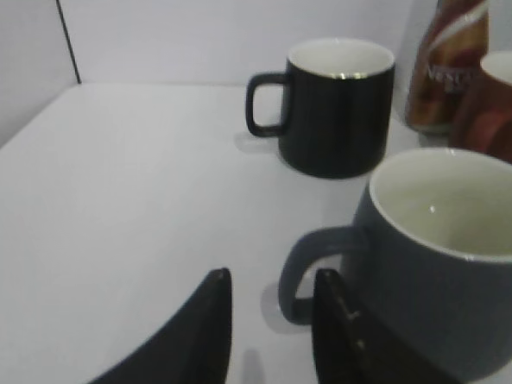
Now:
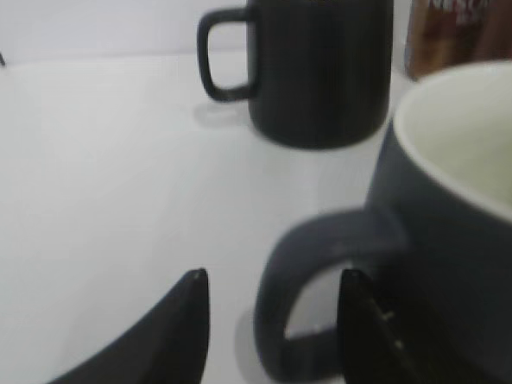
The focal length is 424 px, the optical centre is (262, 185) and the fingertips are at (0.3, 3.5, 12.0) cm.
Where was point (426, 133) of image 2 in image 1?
[392, 188]
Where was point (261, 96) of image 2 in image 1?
[289, 135]
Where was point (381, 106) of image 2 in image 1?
[379, 152]
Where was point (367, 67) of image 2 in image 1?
[369, 124]
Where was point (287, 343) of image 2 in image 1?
[297, 300]
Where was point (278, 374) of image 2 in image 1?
[291, 319]
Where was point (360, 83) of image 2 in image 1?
[363, 135]
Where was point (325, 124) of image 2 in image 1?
[335, 161]
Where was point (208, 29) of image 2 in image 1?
[255, 86]
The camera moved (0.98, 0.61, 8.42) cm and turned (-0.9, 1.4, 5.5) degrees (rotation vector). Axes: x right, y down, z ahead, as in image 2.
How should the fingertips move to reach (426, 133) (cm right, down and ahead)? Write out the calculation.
Match in image 1: (392, 188)
Lens distortion: small
With the camera's turn undone = (392, 188) rotated by (0.9, -1.4, -5.5) degrees = (380, 169)
Parallax in x = 380 - 426 = -46 px
Pixels from centre = 380 - 262 = 118 px
Depth = (focal length · move right - pixels from centre · move ahead) / parallax = (424 · 0.98 - 118 · 8.42) / (-46) = (415.52 - 993.56) / (-46) = -578.04 / (-46) = 12.6 cm
Right of the camera = (x - centre x) · depth / focal length = (426 - 262) · 12.6 / 424 = 4.9 cm
Down from the camera = (y - centre y) · depth / focal length = (133 - 185) · 12.6 / 424 = -1.5 cm
From the fingertips = (right, down, depth) - fingertips = (4.9, -1.5, 12.6) - (0.3, 3.5, 12.0) = (4.6, -5.0, 0.6) cm
If I closed now, would that point be between the fingertips? no
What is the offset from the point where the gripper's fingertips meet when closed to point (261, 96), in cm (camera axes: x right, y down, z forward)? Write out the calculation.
Match in image 1: (289, 135)
Lens distortion: small
With the camera's turn undone = (289, 135) rotated by (0.9, -1.4, -5.5) degrees = (273, 126)
Parallax in y = 126 - 96 = 30 px
Pixels from centre = 126 - 185 = -59 px
Depth = (focal length · move down - pixels from centre · move ahead) / parallax = (424 · 0.61 - (-59) · 8.42) / 30 = (258.64 - (-496.78)) / 30 = 755.42 / 30 = 25.2 cm
Right of the camera = (x - centre x) · depth / focal length = (261 - 262) · 25.2 / 424 = -0.1 cm
Down from the camera = (y - centre y) · depth / focal length = (96 - 185) · 25.2 / 424 = -5.3 cm
From the fingertips = (right, down, depth) - fingertips = (-0.1, -5.3, 25.2) - (0.3, 3.5, 12.0) = (-0.4, -8.8, 13.2) cm
If I closed now, would that point be between the fingertips? no
